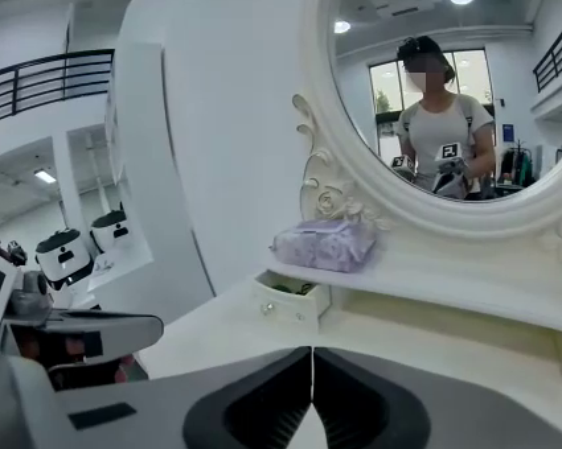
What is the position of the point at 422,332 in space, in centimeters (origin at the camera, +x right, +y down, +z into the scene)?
(21.7, 16.6, 23.3)

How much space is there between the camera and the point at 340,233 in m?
0.294

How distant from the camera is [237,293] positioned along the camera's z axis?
0.474 meters

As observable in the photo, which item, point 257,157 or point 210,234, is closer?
point 257,157

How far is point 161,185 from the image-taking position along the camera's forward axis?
0.974 m

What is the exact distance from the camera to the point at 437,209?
24.7 centimetres

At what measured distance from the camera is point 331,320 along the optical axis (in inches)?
12.50

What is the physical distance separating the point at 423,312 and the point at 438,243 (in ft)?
0.413

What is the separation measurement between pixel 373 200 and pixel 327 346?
0.861ft

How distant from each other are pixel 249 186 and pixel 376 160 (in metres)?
0.408

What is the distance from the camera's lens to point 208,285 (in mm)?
1162

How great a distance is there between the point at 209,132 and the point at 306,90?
0.480m

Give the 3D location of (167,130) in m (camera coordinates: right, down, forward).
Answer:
(-0.594, -0.492, 0.961)

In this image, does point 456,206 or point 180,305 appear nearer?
point 456,206

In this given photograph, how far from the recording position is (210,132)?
2.317 feet

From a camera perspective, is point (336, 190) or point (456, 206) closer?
point (456, 206)

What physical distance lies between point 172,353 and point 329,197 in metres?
0.423

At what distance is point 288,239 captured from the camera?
34.8 centimetres

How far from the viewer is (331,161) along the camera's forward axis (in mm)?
367

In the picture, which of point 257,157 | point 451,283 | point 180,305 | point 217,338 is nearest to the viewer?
point 451,283

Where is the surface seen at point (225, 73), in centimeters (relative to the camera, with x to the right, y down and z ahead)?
(-18.3, -46.5, 55.2)

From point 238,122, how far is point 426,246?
0.586m

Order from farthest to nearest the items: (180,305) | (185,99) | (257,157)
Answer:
(180,305) → (185,99) → (257,157)
